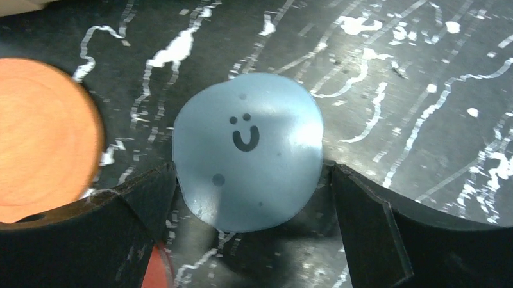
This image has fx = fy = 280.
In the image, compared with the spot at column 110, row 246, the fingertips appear higher.
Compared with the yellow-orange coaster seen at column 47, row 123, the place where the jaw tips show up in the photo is lower.
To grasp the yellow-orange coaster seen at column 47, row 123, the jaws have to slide left.
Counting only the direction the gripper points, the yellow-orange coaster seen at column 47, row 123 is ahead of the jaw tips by 1.9 centimetres.
